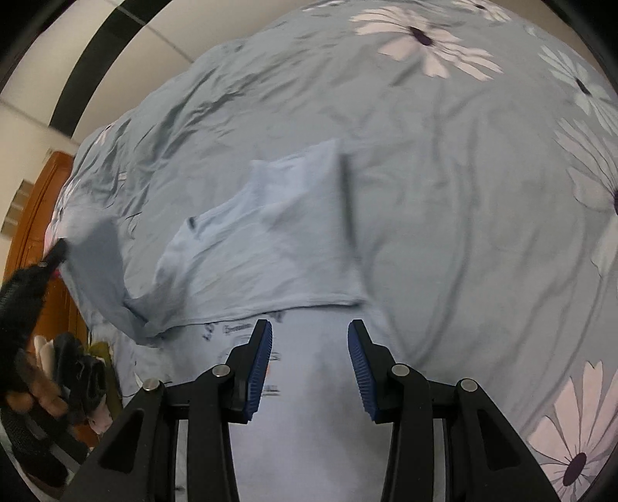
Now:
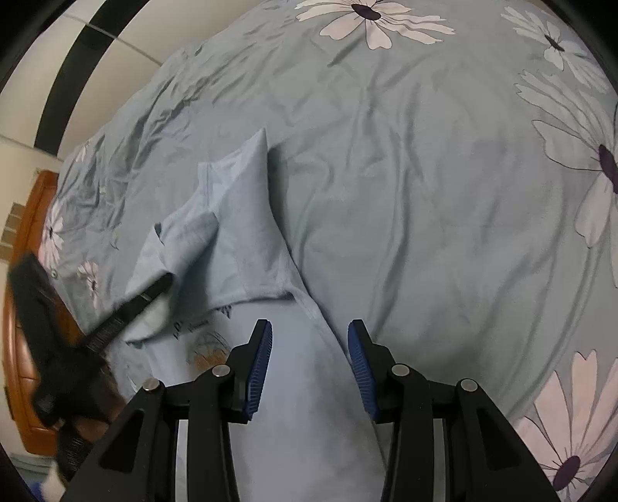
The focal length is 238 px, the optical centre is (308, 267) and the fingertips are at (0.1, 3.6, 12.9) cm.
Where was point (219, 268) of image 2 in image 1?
[273, 271]
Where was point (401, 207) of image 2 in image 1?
[462, 233]
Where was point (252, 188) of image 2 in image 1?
[333, 195]
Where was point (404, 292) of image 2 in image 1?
[460, 308]
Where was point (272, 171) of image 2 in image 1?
[344, 181]
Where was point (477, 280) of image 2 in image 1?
[516, 299]
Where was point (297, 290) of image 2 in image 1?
[369, 300]
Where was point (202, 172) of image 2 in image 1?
[256, 171]
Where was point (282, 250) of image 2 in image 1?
[353, 260]
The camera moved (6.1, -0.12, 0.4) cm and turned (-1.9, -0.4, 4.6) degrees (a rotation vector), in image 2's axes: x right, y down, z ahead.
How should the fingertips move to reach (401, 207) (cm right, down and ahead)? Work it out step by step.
In image 1: (462, 233)
Lens distortion: too large to triangulate
Depth ≈ 16.7 cm
Right of the camera ≈ 7.0 cm
Down from the camera ≈ -4.5 cm
Offset = (right, down, depth) - fingertips = (7.0, -4.5, 16.7) - (0.1, 3.6, 12.9) = (6.9, -8.1, 3.8) cm
Between the fingers? no
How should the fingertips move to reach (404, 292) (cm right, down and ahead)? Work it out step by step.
In image 1: (460, 308)
Lens distortion: too large to triangulate
Depth ≈ 16.2 cm
Right of the camera ≈ 6.9 cm
Down from the camera ≈ 1.9 cm
Offset = (right, down, depth) - fingertips = (6.9, 1.9, 16.2) - (0.1, 3.6, 12.9) = (6.8, -1.7, 3.3) cm
Between the fingers? no
